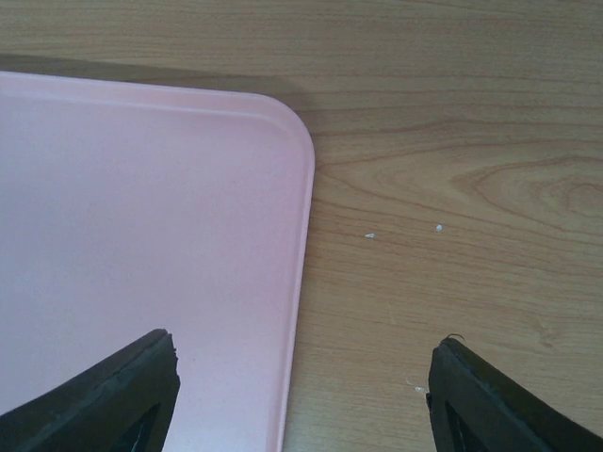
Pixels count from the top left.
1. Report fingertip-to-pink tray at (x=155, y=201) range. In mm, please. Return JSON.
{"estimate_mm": 138}
